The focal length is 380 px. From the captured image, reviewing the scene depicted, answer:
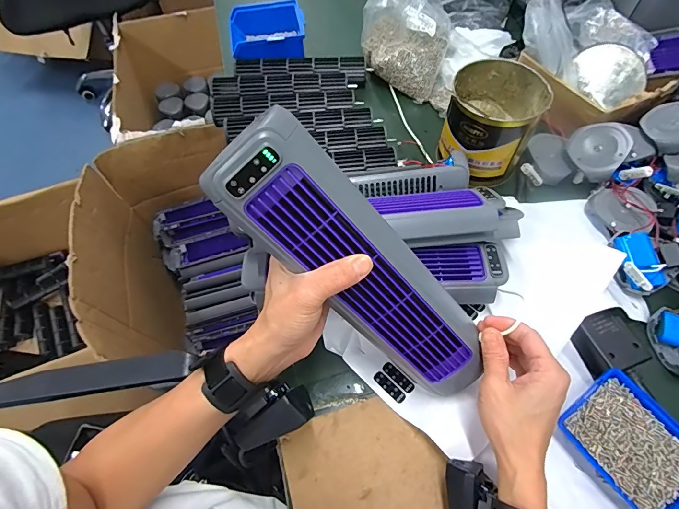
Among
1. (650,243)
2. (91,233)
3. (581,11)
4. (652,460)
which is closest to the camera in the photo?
(652,460)

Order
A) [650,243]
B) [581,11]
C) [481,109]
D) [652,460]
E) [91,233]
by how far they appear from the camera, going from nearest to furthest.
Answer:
[652,460]
[650,243]
[481,109]
[581,11]
[91,233]

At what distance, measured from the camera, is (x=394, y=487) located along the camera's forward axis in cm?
37.4

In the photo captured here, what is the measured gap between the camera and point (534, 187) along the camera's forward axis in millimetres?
551

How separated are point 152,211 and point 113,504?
2.823 feet

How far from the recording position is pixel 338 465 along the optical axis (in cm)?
38.5

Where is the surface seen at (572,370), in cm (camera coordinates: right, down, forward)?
(25.7, 12.8, 41.8)

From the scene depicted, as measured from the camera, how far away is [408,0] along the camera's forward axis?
56.5 cm

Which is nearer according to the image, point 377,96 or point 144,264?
point 377,96

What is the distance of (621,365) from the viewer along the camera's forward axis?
1.315ft

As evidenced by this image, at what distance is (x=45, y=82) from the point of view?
157.5 centimetres

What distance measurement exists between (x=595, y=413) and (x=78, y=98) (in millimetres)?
1940

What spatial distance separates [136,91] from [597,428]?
116.9 cm

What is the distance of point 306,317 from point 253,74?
1.637 ft

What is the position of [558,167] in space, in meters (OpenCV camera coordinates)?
(0.317, -0.126, 0.549)

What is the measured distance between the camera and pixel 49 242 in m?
1.181

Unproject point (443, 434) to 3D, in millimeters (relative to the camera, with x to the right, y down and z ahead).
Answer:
(104, 180, 380)

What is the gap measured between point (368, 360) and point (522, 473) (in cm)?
18.5

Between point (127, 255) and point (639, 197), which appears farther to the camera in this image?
point (127, 255)

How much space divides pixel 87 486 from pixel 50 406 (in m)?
0.463

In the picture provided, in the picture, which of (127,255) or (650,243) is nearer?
(650,243)

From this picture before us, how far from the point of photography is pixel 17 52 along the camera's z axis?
154.4 cm

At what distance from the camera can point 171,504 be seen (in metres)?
0.358
